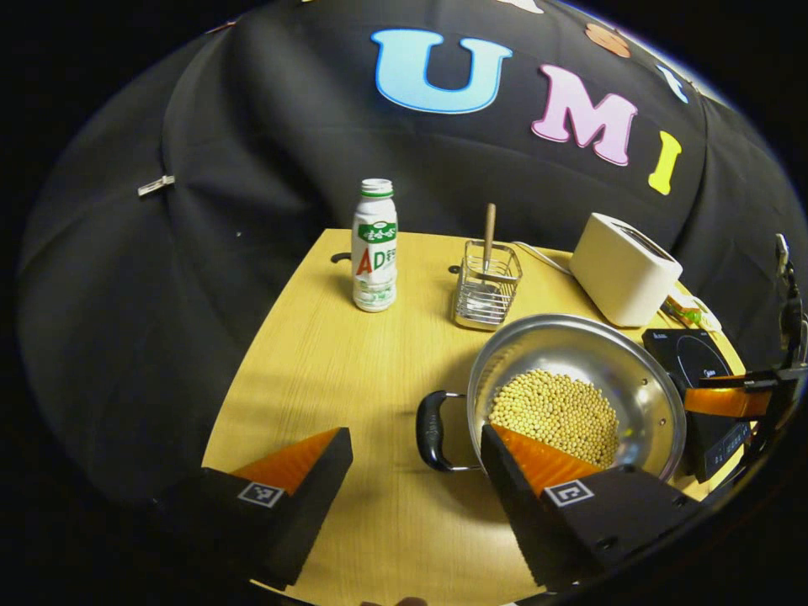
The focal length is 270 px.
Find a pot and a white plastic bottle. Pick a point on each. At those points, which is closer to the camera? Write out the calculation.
Pot: at (635, 380), depth ≈ 24.5 cm
White plastic bottle: at (374, 247), depth ≈ 31.6 cm
Depths: 24.5 < 31.6
Closer: pot
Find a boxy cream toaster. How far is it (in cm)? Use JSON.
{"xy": [622, 268], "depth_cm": 37.3}
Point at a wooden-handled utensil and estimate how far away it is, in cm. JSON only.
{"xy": [489, 236], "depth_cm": 38.0}
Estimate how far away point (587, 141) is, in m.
0.473
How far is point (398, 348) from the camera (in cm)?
33.2
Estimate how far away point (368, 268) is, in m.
0.338
